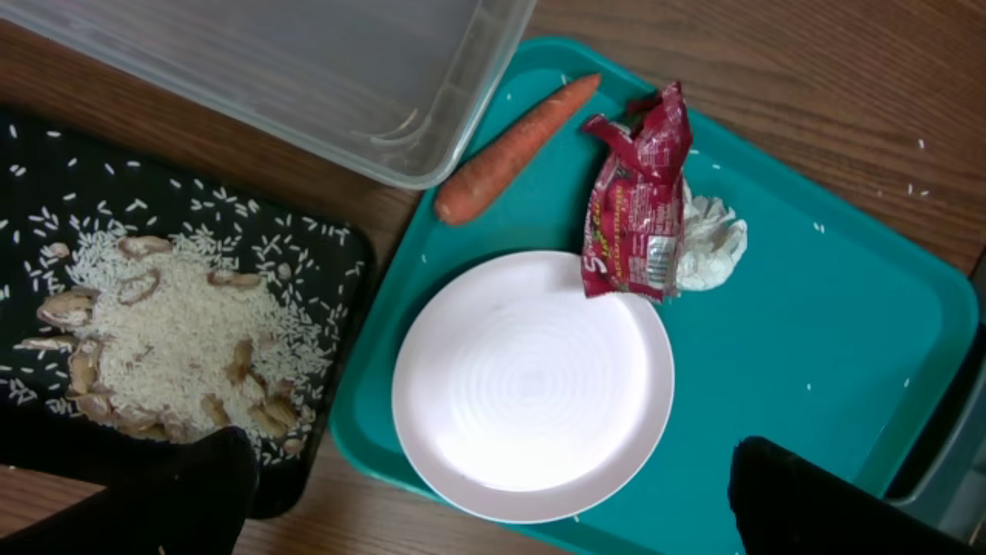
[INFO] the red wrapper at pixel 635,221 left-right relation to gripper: right
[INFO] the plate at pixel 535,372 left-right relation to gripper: right
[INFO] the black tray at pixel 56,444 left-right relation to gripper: left
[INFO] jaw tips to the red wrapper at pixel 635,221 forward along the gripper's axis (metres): 0.22
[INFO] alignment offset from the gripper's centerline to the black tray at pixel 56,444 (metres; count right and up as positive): [-0.26, -0.15]
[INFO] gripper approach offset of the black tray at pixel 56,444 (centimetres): 15
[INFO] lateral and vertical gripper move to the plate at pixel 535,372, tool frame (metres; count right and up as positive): [0.03, -0.13]
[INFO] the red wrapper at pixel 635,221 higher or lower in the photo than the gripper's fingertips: higher
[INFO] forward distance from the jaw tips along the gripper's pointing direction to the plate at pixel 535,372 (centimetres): 20
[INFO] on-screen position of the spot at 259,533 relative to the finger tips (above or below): below
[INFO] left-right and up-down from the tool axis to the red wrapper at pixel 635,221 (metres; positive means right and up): [0.09, -0.03]
